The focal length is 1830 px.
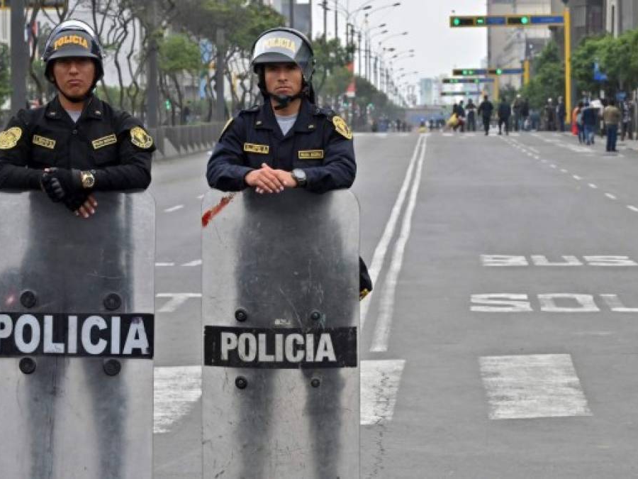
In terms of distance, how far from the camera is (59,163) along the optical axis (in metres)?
6.84

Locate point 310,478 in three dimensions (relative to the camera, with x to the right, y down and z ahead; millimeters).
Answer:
(-30, 870, 6652)

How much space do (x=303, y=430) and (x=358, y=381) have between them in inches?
10.6

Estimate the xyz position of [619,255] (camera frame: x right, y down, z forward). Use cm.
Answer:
(357, 19, 2172)

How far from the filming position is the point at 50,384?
6.67 meters

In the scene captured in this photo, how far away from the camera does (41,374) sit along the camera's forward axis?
665cm

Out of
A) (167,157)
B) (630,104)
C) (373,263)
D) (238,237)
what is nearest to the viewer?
(238,237)

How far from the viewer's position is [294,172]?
6.46 meters

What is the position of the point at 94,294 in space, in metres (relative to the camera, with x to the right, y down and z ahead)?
(-0.81, 0.20, 6.60)

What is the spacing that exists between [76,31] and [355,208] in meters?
1.24

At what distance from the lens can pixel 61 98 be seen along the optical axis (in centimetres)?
687

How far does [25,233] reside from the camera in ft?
21.6

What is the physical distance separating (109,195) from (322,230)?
78 centimetres

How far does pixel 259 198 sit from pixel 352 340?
24.3 inches

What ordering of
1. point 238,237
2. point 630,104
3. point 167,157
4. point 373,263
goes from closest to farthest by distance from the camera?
point 238,237
point 373,263
point 167,157
point 630,104

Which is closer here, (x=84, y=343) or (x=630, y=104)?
(x=84, y=343)

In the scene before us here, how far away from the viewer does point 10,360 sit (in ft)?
21.8

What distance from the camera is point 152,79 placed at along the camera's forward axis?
2361 inches

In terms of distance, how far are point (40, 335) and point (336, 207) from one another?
46.1 inches

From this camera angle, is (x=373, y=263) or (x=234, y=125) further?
(x=373, y=263)

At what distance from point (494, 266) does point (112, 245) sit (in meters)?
14.0

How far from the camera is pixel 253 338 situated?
6.64m
